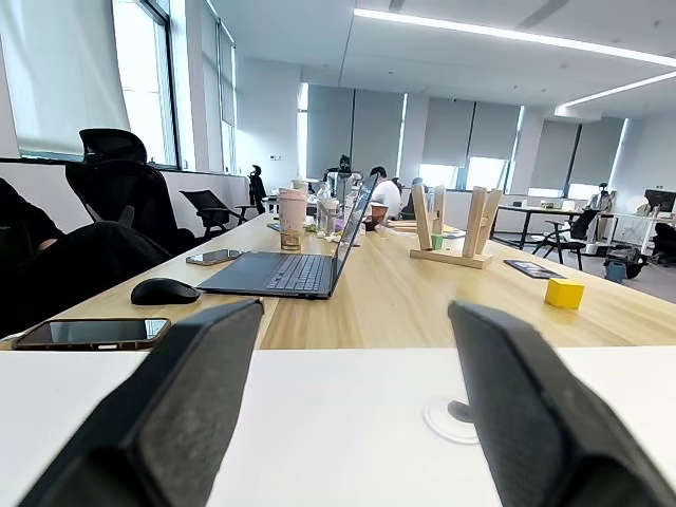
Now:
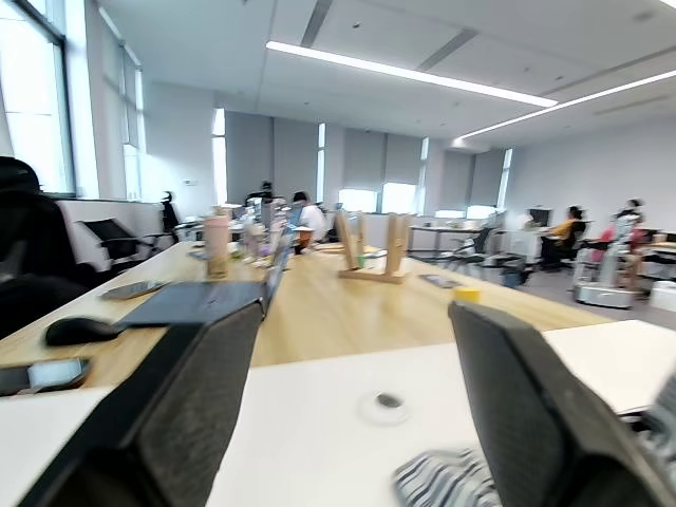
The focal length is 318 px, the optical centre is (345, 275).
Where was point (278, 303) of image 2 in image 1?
[346, 281]
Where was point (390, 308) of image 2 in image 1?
[468, 298]
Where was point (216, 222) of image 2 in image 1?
[290, 195]
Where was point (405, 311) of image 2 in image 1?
[486, 302]
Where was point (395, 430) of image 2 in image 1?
[469, 447]
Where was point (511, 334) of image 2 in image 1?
on the gripper
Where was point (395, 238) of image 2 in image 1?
[478, 217]
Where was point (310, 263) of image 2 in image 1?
[382, 240]
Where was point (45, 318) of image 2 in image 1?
[138, 277]
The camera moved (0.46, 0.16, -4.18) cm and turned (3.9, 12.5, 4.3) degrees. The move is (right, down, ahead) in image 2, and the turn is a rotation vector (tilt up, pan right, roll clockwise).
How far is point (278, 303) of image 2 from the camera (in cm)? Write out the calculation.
Same point in image 1: (346, 281)
Lens distortion: small
With the camera's turn undone = (346, 281) rotated by (-3.9, -12.5, -4.3) degrees = (277, 306)
Parallax in y = 306 − 303 = 3 px, too small to triangulate
Estimated depth ≈ 66.1 cm
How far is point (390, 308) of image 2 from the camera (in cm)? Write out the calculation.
Same point in image 1: (468, 298)
Lens distortion: small
With the camera's turn undone = (468, 298) rotated by (-3.9, -12.5, -4.3) degrees = (396, 312)
Parallax in x = 396 − 390 = 6 px, too small to triangulate
Estimated depth ≈ 66.0 cm
